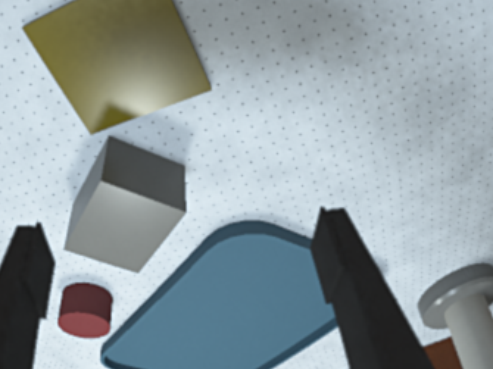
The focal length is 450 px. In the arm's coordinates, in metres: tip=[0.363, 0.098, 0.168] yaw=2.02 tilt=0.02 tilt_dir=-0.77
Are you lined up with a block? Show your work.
Block: pixel (127, 206)
Where the gripper would land: (176, 46)
Error right in the image: about -0.028 m
Error up in the image: about -0.073 m
Image right, in the arm's axes = (cos(yaw), sin(yaw)) = (cos(2.02), sin(2.02)) = (-0.434, 0.901)
Image up, in the arm's axes = (-sin(yaw), cos(yaw)) = (-0.901, -0.434)
Move = error right * image right + error up * image up = -0.028 * (-0.434, 0.901) + (-0.073) * (-0.901, -0.434) = (0.078, 0.006) m
Target = tip + move = (0.363, 0.098) + (0.078, 0.006) = (0.441, 0.104) m
Distance to move = sqrt(0.078^2 + 0.006^2) = 0.078 m
Lined up (within 0.02 m)? 0.078 >= 0.02, so no
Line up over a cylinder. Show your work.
Cylinder: pixel (86, 310)
Where the gripper would land: (176, 46)
Error right in the image: about -0.076 m
Error up in the image: about -0.197 m
Image right, in the arm's axes = (cos(yaw), sin(yaw)) = (cos(2.02), sin(2.02)) = (-0.434, 0.901)
Image up, in the arm's axes = (-sin(yaw), cos(yaw)) = (-0.901, -0.434)
Move = error right * image right + error up * image up = -0.076 * (-0.434, 0.901) + (-0.197) * (-0.901, -0.434) = (0.210, 0.017) m
Target = tip + move = (0.363, 0.098) + (0.210, 0.017) = (0.573, 0.115) m
Distance to move = sqrt(0.210^2 + 0.017^2) = 0.211 m
Lined up before the move (within 0.02 m)? 0.211 >= 0.02, so no
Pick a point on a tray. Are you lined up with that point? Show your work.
Tray: pixel (225, 312)
Where the gripper would land: (176, 46)
Error right in the image: about 0.032 m
Error up in the image: about -0.243 m
Image right, in the arm's axes = (cos(yaw), sin(yaw)) = (cos(2.02), sin(2.02)) = (-0.434, 0.901)
Image up, in the arm's axes = (-sin(yaw), cos(yaw)) = (-0.901, -0.434)
Move = error right * image right + error up * image up = 0.032 * (-0.434, 0.901) + (-0.243) * (-0.901, -0.434) = (0.205, 0.134) m
Target = tip + move = (0.363, 0.098) + (0.205, 0.134) = (0.568, 0.232) m
Distance to move = sqrt(0.205^2 + 0.134^2) = 0.245 m
Lined up (within 0.02 m)? 0.245 >= 0.02, so no
